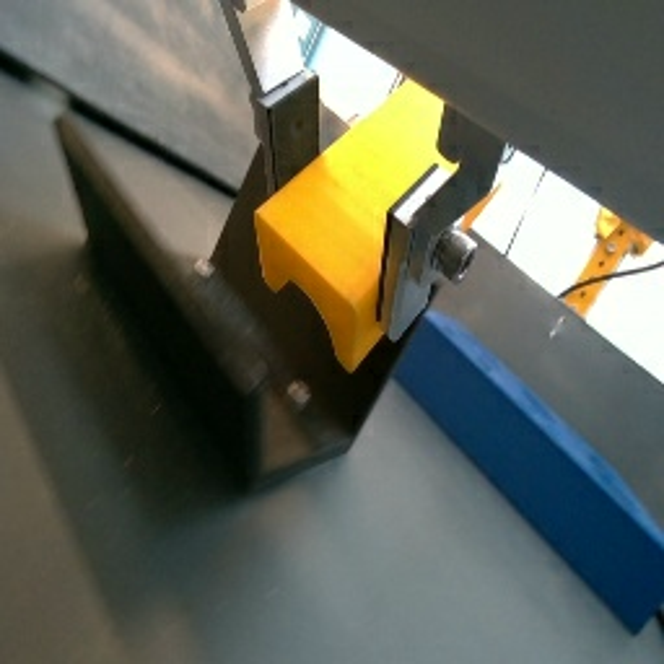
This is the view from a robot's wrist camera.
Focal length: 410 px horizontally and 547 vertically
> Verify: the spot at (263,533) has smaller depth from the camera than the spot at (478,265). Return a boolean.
True
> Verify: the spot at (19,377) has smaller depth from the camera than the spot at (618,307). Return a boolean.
True
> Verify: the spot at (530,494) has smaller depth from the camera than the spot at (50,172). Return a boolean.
False
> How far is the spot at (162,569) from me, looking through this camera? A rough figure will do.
About 10 cm
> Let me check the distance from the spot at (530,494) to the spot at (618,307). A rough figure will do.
About 189 cm
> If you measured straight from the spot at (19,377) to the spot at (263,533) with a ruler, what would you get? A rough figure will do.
About 8 cm
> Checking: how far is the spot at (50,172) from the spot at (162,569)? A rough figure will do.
About 18 cm
